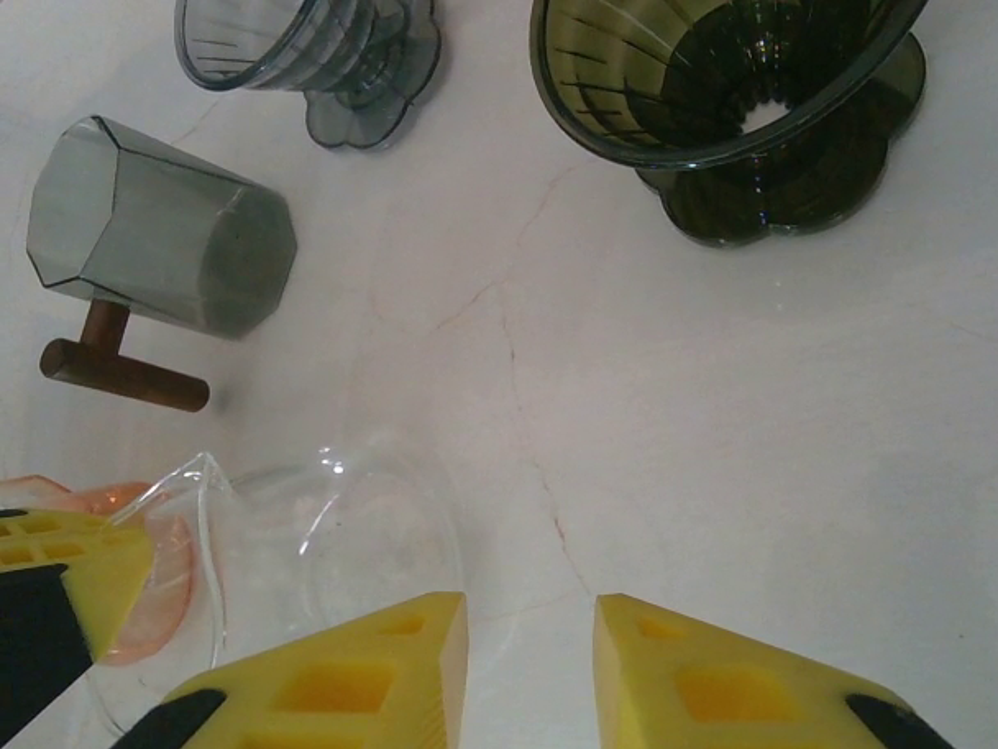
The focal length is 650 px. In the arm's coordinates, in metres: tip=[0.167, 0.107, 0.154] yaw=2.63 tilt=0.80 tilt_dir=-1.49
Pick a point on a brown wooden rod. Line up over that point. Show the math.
Brown wooden rod: pixel (123, 375)
Spot straight below the gripper: (741, 557)
Gap right in the picture ≈ -0.275 m
Gap up in the picture ≈ 0.079 m
Picture right, in the arm's axes = (cos(yaw), sin(yaw)) = (cos(2.63), sin(2.63)) = (-0.872, 0.490)
Picture up, in the arm's axes = (-sin(yaw), cos(yaw)) = (-0.490, -0.872)
Move = gap right × picture right + gap up × picture up = -0.275 × (-0.872, 0.490) + 0.079 × (-0.490, -0.872) = (0.201, -0.204) m
New position = tip + move = (0.167, 0.107) + (0.201, -0.204) = (0.368, -0.097) m
Length of the move = √(0.201² + (-0.204)²) = 0.286 m
Lined up before moving (within 0.02 m)? 0.286 ≥ 0.02, so no
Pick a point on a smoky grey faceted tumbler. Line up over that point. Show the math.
Smoky grey faceted tumbler: pixel (164, 247)
Spot straight below the gripper: (741, 557)
Gap right in the picture ≈ -0.238 m
Gap up in the picture ≈ 0.135 m
Picture right, in the arm's axes = (cos(yaw), sin(yaw)) = (cos(2.63), sin(2.63)) = (-0.872, 0.490)
Picture up, in the arm's axes = (-sin(yaw), cos(yaw)) = (-0.490, -0.872)
Move = gap right × picture right + gap up × picture up = -0.238 × (-0.872, 0.490) + 0.135 × (-0.490, -0.872) = (0.141, -0.234) m
New position = tip + move = (0.167, 0.107) + (0.141, -0.234) = (0.308, -0.127) m
Length of the move = √(0.141² + (-0.234)²) = 0.273 m
Lined up before moving (within 0.02 m)? 0.273 ≥ 0.02, so no
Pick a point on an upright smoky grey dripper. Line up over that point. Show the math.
Upright smoky grey dripper: pixel (312, 50)
Spot straight below the gripper: (741, 557)
Gap right in the picture ≈ -0.150 m
Gap up in the picture ≈ 0.206 m
Picture right, in the arm's axes = (cos(yaw), sin(yaw)) = (cos(2.63), sin(2.63)) = (-0.872, 0.490)
Picture up, in the arm's axes = (-sin(yaw), cos(yaw)) = (-0.490, -0.872)
Move = gap right × picture right + gap up × picture up = -0.150 × (-0.872, 0.490) + 0.206 × (-0.490, -0.872) = (0.030, -0.253) m
New position = tip + move = (0.167, 0.107) + (0.030, -0.253) = (0.197, -0.146) m
Length of the move = √(0.030² + (-0.253)²) = 0.255 m
Lined up before moving (within 0.02 m)? 0.255 ≥ 0.02, so no
